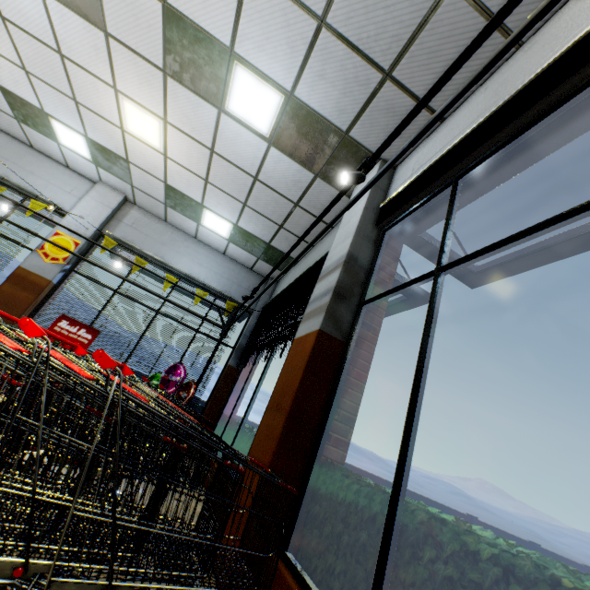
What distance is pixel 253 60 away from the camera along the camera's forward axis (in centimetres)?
375

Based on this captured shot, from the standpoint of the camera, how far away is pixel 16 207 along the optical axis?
23.1ft

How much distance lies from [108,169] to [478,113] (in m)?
7.61

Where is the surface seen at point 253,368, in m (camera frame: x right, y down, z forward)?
(-0.95, 1.65, 6.65)

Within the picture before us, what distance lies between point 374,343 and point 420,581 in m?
2.06

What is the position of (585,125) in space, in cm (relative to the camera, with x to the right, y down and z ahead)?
(214, -124, 217)

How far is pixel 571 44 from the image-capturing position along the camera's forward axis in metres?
1.89

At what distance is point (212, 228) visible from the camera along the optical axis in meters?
7.59

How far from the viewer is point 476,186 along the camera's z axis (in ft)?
9.41

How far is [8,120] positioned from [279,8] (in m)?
7.47

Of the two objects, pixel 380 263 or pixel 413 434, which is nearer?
pixel 413 434

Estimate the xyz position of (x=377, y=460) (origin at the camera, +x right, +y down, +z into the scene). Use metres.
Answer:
(17.05, 34.20, 60.97)

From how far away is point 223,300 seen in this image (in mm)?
8094

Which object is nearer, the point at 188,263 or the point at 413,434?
the point at 413,434

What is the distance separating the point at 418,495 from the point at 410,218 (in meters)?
20.7

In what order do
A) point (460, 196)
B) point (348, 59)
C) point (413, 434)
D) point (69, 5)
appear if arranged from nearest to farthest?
point (413, 434), point (460, 196), point (348, 59), point (69, 5)

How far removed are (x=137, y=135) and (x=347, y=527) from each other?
6.83 meters

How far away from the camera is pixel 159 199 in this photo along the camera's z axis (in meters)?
7.36

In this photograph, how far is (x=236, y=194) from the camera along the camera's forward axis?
6.12 metres

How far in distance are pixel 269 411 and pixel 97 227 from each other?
684 centimetres

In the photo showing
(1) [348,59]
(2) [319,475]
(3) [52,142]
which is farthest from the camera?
(3) [52,142]

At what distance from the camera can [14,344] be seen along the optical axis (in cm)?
133

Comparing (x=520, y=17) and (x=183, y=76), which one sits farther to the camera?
(x=183, y=76)
